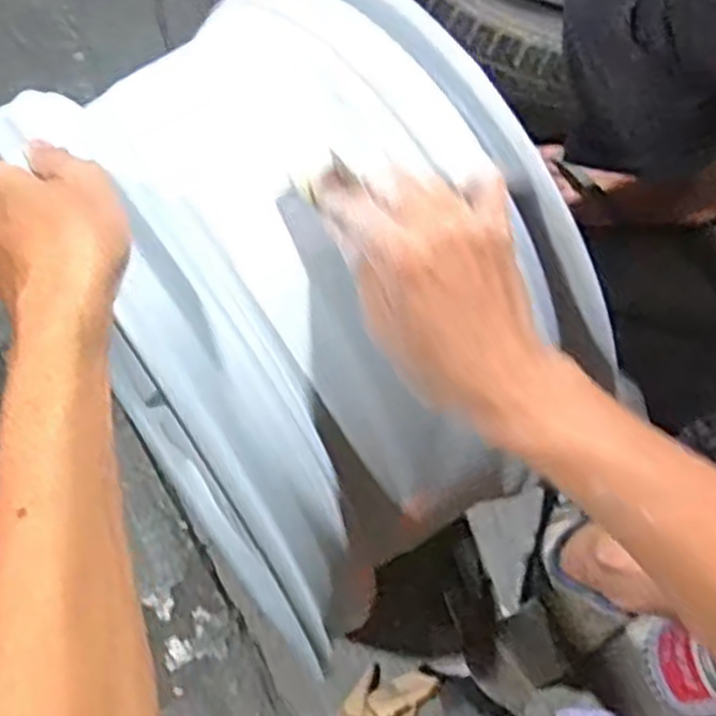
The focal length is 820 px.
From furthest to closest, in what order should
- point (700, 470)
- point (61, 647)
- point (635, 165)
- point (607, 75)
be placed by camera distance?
point (635, 165) > point (607, 75) > point (700, 470) > point (61, 647)

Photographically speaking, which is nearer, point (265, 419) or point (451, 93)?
point (265, 419)

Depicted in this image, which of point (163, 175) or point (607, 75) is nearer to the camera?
point (163, 175)

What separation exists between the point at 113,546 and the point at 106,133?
0.24 m

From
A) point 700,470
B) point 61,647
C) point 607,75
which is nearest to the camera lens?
point 61,647

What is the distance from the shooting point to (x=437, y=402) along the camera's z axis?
40.0 cm

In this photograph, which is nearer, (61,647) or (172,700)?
(61,647)

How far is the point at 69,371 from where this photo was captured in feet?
1.02

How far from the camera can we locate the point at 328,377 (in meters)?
0.44

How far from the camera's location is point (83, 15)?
3.279 feet

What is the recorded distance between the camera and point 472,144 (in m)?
0.45

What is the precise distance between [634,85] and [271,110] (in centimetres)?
34.4

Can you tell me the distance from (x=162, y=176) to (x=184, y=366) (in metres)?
0.11

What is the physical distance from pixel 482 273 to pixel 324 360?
0.334 ft

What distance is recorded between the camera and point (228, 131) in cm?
44.4

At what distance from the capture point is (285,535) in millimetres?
421

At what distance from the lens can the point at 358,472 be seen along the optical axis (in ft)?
1.50

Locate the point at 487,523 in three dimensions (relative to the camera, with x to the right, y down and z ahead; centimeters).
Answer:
(12.3, 15.5, 78.9)

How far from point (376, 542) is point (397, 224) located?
0.20m

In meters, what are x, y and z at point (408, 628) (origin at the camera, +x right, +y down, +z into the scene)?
(0.045, 0.237, 0.739)

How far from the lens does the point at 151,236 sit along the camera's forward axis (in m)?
0.40

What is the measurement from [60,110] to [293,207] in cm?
15.5

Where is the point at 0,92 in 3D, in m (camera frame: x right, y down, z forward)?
(-0.418, -0.312, 0.945)
